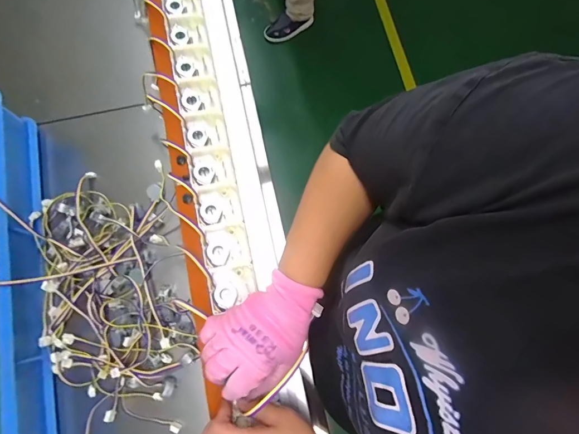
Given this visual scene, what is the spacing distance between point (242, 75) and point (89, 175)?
0.308 m

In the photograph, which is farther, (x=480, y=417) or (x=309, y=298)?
(x=309, y=298)

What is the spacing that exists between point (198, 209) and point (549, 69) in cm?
34.0

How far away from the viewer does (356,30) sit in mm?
1555

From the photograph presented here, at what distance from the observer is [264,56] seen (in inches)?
61.73

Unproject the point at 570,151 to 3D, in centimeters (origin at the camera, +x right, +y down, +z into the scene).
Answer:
(12.7, -3.0, 15.2)

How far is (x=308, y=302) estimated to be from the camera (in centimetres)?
34.7

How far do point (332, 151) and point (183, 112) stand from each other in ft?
0.695

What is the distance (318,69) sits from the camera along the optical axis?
64.13 inches

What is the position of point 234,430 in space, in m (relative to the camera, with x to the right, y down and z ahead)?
(-0.050, 0.196, 0.312)

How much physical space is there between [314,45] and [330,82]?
18.2 cm

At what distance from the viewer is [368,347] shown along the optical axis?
26.1 cm

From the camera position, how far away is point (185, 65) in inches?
17.80

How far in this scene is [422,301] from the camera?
0.222 metres

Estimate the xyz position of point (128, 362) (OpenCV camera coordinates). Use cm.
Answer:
(-22.7, 20.6, 48.3)

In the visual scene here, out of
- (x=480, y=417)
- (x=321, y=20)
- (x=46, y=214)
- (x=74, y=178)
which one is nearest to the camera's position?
(x=480, y=417)

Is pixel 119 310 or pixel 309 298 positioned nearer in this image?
pixel 309 298

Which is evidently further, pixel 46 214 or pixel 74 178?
pixel 74 178

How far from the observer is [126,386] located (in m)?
0.479

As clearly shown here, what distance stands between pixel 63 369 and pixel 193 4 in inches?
21.60

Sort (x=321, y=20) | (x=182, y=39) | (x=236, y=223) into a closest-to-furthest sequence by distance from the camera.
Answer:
(x=236, y=223) → (x=182, y=39) → (x=321, y=20)

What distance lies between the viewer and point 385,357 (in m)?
0.247

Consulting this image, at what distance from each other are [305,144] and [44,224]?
4.354ft
